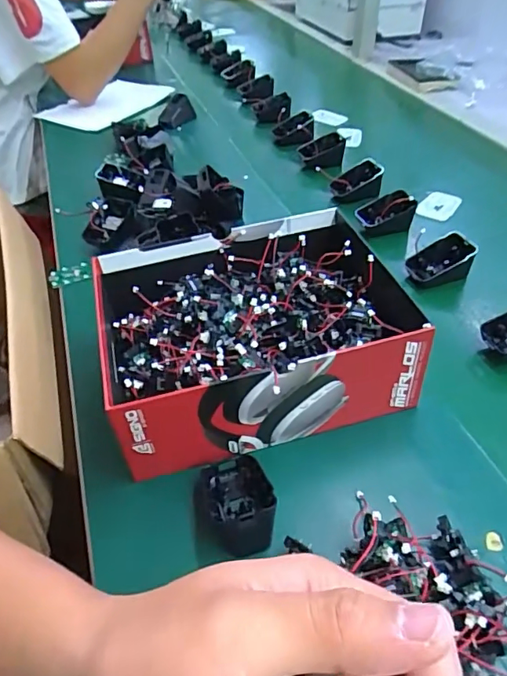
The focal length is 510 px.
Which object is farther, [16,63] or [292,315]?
[16,63]

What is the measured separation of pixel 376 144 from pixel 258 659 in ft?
3.55

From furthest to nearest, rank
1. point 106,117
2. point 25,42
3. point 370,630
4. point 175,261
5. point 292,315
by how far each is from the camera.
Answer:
point 106,117 → point 25,42 → point 175,261 → point 292,315 → point 370,630

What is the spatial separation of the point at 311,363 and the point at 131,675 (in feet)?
0.78

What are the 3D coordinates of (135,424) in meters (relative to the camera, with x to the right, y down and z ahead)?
(-0.080, 0.059, 0.348)

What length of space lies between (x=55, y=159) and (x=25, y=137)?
101 millimetres

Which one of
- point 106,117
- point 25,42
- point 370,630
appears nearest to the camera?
point 370,630

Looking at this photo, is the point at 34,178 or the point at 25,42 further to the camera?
the point at 34,178

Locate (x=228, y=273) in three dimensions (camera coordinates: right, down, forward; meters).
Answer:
(-0.024, -0.063, 0.498)

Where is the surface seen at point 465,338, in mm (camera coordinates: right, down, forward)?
(213, 1, 514)

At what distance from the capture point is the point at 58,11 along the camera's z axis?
871 mm

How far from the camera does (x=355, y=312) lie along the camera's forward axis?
42.9 centimetres

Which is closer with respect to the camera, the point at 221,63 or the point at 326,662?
the point at 326,662

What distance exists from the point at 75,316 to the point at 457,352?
1.321 ft

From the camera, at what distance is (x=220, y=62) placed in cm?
101.6

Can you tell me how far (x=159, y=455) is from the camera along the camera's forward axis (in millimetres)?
378

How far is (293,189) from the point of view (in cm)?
75.3

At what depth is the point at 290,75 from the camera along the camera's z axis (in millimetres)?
1166

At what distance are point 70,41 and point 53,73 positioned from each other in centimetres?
14.9

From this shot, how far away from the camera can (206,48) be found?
1.13 meters

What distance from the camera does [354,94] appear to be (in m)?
1.07

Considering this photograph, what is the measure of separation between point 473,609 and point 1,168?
3.692 ft

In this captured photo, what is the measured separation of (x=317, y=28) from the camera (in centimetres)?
119.3
